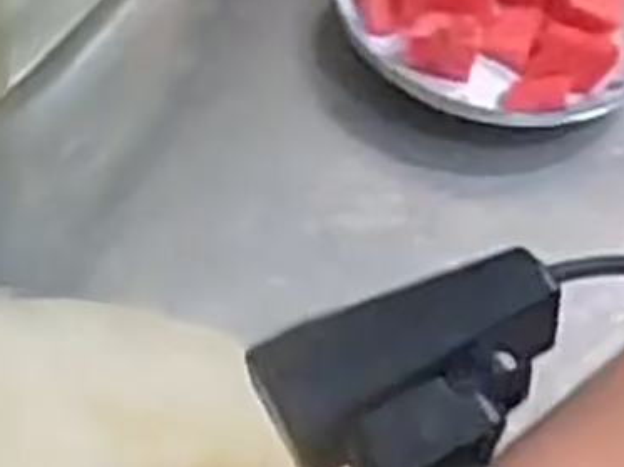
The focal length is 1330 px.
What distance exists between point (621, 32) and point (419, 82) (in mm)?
116

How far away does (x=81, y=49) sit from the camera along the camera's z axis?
2.348ft

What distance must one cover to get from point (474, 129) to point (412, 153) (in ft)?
0.12

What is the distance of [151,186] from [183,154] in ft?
0.08

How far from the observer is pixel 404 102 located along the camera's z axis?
72.9cm

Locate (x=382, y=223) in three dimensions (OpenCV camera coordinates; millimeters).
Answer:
(37, -6, 718)

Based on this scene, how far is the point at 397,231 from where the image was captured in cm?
71.6

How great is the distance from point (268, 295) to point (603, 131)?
8.05 inches

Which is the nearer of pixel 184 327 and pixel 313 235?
pixel 184 327

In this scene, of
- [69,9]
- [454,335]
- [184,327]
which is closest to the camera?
[454,335]

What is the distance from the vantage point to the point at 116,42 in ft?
2.36

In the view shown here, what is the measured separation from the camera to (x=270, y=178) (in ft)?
2.38

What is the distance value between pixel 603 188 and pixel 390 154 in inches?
4.44

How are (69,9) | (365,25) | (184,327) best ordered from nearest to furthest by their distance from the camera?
(184,327)
(69,9)
(365,25)

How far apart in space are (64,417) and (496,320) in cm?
19.6

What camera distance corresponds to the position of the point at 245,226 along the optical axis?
0.72 metres

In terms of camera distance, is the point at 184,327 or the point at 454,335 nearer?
the point at 454,335

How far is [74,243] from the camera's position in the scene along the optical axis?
0.70 meters

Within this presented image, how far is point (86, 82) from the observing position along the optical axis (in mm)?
716

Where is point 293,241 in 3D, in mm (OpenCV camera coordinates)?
(-10, 4, 715)

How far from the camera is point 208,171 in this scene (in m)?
0.72

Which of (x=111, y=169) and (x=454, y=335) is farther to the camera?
(x=111, y=169)

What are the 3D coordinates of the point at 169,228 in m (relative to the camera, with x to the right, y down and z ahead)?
(-0.076, -0.003, 0.712)
